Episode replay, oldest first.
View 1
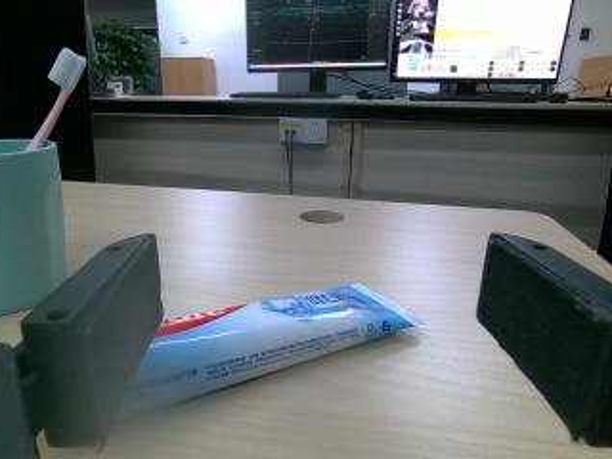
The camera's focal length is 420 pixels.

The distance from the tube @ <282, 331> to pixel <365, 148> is 134.8 centimetres.
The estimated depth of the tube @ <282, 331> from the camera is 20.5 centimetres.
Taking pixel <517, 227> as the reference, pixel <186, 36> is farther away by 261.0 centimetres.
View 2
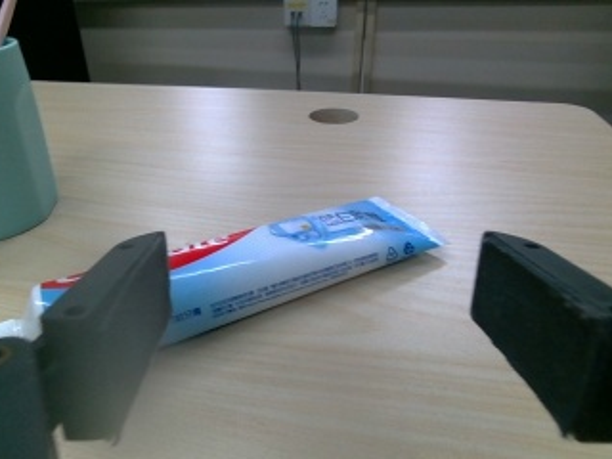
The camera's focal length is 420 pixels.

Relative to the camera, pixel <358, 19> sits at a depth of 132.3 centimetres.
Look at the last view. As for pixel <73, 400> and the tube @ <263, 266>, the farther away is the tube @ <263, 266>.
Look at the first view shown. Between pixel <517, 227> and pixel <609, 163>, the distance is 121.4 centimetres.
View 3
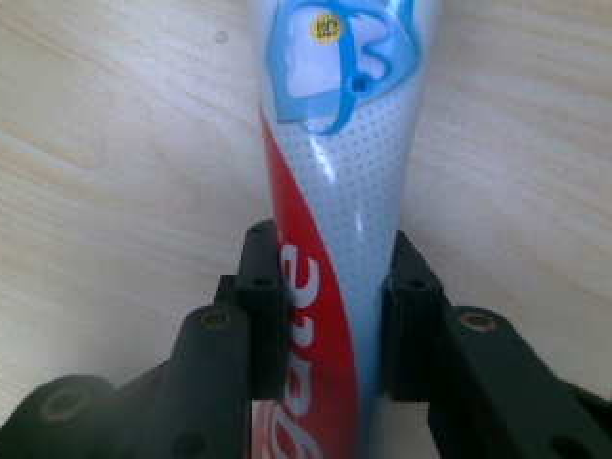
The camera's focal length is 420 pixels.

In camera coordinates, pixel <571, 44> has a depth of 11.1 centimetres.
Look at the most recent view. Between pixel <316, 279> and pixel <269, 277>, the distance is 0.9 centimetres.
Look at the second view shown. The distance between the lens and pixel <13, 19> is 110.2 centimetres.
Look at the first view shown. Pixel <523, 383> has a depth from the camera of 20.5 centimetres.
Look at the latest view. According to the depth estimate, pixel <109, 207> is 11.8 centimetres from the camera.
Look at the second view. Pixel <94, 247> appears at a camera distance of 22.8 centimetres.
